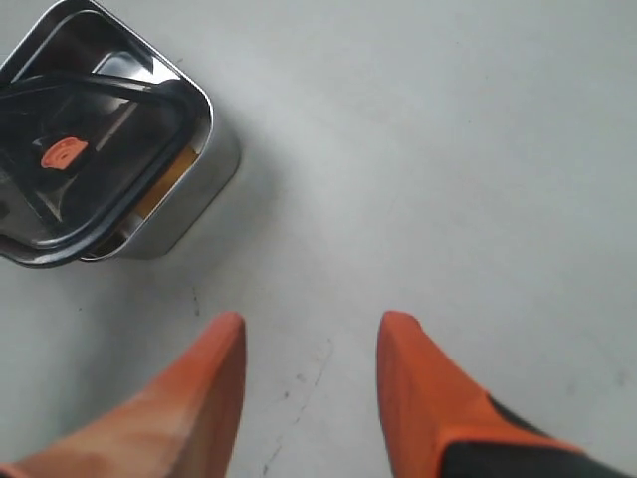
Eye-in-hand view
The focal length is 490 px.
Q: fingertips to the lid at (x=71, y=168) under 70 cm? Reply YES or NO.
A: YES
